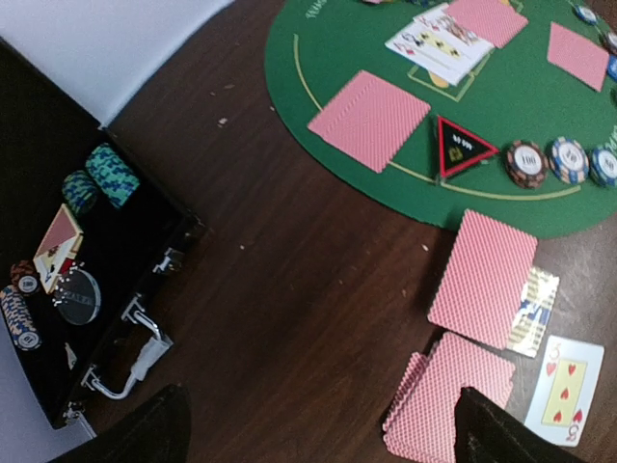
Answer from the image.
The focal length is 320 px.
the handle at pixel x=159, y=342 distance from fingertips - 214 millimetres
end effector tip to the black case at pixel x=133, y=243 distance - 260 millimetres
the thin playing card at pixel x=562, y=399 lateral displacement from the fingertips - right: 198 millimetres
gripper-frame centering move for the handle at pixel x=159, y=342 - left: 140 millimetres, down: 98 millimetres
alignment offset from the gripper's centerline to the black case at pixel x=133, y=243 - left: 179 millimetres, down: 30 millimetres
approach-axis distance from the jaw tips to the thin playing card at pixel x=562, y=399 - 59 millimetres
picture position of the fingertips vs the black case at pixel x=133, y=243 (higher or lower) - lower
